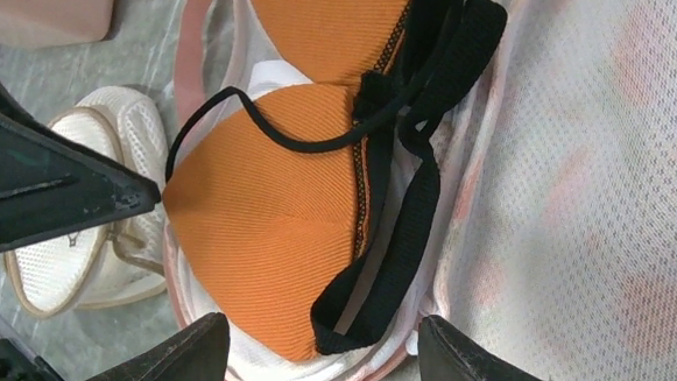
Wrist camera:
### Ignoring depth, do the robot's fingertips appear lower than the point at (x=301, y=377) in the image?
No

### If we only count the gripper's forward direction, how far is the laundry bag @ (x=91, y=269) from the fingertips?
5 in

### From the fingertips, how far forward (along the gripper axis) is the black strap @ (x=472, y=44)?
4 in

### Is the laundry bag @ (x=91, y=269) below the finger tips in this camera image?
No

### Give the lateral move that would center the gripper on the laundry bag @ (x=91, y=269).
Left by 6 in

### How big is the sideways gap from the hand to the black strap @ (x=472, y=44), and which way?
Right by 2 in

